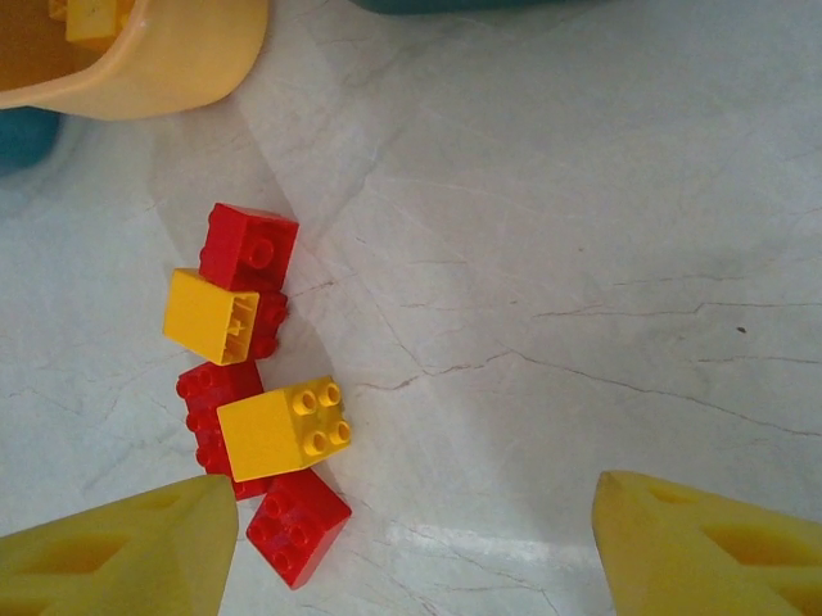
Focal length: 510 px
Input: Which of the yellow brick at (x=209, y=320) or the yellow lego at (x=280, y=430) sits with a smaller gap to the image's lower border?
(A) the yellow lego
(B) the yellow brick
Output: A
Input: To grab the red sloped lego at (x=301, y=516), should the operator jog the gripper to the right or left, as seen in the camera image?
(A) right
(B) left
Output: B
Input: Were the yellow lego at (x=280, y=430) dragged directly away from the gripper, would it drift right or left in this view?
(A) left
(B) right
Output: A
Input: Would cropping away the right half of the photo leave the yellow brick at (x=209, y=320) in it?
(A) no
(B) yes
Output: B
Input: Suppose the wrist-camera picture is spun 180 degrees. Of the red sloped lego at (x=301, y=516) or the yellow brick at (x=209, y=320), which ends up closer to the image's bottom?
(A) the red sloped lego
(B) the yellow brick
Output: B
